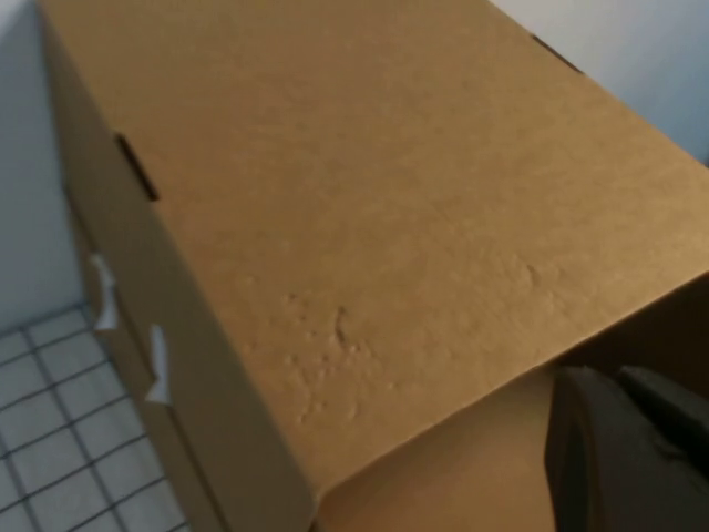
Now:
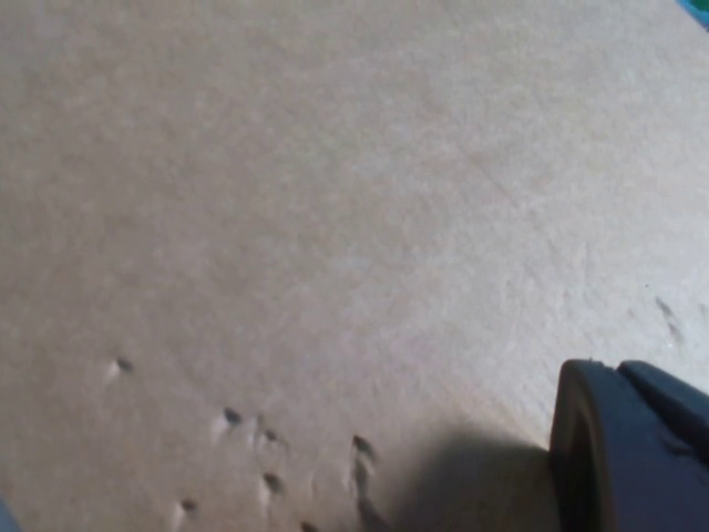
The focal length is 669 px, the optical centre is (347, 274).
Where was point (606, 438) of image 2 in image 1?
on the gripper
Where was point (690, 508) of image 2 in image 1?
on the gripper
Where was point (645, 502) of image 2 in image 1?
on the gripper
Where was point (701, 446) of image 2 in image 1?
on the gripper
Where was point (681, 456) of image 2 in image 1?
on the gripper
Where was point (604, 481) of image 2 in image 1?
on the gripper
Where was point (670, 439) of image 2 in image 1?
on the gripper
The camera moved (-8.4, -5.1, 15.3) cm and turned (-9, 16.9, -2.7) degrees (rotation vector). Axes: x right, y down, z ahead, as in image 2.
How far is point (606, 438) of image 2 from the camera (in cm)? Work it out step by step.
In image 1: it moves with the camera, so can't triangulate
Estimated depth ≈ 8.6 cm
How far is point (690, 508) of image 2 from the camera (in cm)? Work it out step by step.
In image 1: it moves with the camera, so can't triangulate
Estimated depth ≈ 6.9 cm
